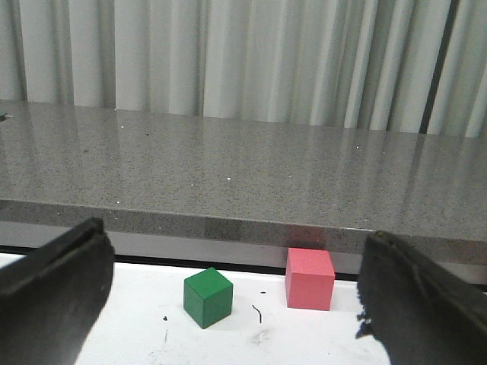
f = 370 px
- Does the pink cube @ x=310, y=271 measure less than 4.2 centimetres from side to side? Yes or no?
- no
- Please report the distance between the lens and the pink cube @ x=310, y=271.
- It's about 51.3 centimetres away.
